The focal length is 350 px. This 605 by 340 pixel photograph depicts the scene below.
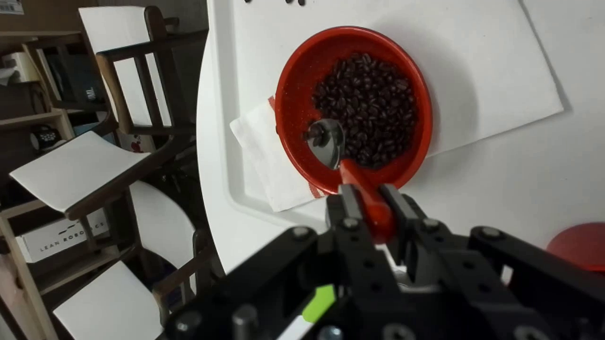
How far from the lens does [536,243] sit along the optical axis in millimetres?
304

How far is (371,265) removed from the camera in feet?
0.321

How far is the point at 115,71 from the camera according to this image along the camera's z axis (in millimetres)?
892

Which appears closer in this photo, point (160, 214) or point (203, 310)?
point (203, 310)

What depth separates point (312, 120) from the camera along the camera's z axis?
38.7 cm

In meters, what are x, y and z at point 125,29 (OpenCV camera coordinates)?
(-0.541, -0.429, 1.062)

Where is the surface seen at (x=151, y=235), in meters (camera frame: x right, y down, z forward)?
(-0.602, 0.262, 1.386)

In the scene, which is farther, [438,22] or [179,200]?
[179,200]

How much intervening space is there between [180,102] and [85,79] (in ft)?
1.571

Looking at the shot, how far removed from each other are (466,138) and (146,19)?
967mm

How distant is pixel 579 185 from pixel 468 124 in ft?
0.312

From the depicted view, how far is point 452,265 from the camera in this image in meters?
0.098

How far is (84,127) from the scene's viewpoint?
150.0 cm

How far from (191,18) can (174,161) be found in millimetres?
612

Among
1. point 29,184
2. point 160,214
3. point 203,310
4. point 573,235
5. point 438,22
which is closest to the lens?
point 203,310

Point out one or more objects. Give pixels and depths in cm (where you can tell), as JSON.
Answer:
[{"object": "slim metal spoon", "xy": [327, 151]}, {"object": "white box", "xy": [66, 240], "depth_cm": 130.0}, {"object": "shared red bowl", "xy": [298, 97], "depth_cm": 37.1}]

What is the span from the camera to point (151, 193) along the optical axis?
126.3 centimetres

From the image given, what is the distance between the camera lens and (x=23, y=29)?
149.6 cm
